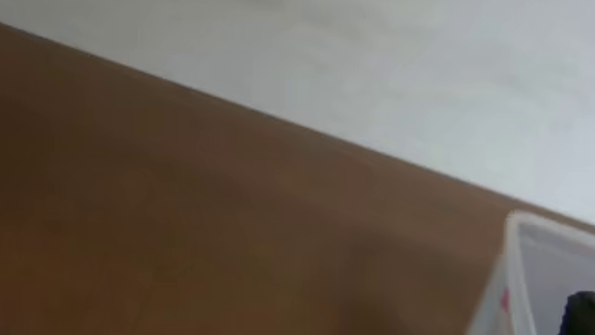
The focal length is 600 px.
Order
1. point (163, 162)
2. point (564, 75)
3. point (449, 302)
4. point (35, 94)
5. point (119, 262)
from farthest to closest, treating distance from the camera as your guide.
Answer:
point (564, 75) → point (35, 94) → point (163, 162) → point (449, 302) → point (119, 262)

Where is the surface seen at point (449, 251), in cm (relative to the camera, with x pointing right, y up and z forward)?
(12.8, -7.0, 51.2)

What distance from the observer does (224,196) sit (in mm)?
488

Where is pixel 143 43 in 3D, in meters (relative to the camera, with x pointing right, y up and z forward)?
(-0.172, 0.139, 0.649)

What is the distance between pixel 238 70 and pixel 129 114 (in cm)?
13.8

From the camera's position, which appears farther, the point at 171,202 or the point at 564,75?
the point at 564,75

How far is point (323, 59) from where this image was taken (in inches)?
24.59

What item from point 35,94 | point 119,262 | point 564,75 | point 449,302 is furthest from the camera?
point 564,75

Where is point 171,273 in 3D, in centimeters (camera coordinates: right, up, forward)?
(-8.3, -6.9, 39.3)

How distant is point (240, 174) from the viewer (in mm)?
524

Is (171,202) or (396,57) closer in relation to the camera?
(171,202)

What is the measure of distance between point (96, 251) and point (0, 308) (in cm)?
7.2

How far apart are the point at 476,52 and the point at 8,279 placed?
0.463 metres

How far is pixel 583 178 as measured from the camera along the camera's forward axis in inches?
24.78

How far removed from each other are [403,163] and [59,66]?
0.377 m

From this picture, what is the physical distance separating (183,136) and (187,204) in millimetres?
110

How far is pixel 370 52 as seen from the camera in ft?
2.008

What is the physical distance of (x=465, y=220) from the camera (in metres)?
0.570

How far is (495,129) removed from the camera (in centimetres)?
62.4

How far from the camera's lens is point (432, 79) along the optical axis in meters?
0.613

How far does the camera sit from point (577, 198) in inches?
25.18

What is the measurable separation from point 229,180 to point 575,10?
0.364m

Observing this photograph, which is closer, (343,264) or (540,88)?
(343,264)
